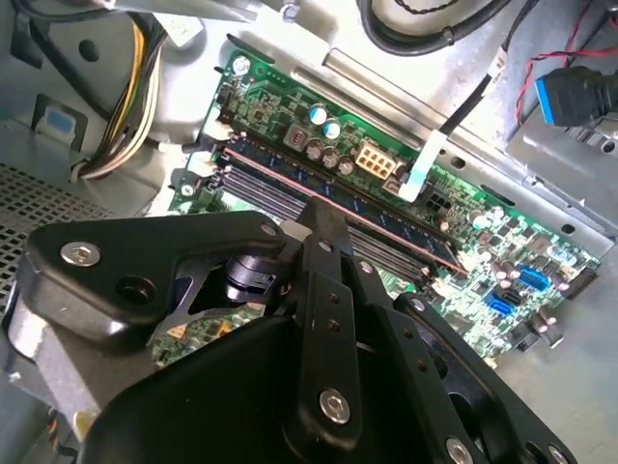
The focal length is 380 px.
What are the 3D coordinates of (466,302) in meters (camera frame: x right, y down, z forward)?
(0.102, 0.045, 0.244)

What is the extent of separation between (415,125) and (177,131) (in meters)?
0.128

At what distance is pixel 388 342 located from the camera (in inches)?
3.38

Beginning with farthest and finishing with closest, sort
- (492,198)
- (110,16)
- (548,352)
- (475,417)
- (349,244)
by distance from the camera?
(548,352) → (492,198) → (110,16) → (349,244) → (475,417)

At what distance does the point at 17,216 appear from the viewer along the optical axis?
0.506ft

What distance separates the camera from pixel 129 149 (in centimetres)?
19.5

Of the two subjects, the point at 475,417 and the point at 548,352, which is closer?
the point at 475,417

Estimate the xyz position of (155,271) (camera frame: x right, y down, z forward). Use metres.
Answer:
(-0.030, 0.008, 0.075)

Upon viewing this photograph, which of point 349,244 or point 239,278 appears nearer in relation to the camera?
point 239,278

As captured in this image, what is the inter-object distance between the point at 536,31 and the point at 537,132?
0.048m

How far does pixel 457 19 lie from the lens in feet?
0.596

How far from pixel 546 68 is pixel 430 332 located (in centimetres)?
16.1

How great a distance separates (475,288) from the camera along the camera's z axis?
23.9 cm

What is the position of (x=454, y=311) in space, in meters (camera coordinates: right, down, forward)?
(0.095, 0.052, 0.248)

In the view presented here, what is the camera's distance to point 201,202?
21.5 centimetres

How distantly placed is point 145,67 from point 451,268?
18.6 cm

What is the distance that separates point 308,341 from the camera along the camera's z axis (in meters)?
0.074

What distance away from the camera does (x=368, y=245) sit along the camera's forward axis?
219 mm

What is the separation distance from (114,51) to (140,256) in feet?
0.519

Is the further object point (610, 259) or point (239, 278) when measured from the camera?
point (610, 259)

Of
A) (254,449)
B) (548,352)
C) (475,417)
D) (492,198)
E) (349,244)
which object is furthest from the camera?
(548,352)

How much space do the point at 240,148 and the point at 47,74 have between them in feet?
0.368

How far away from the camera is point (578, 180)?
153 mm
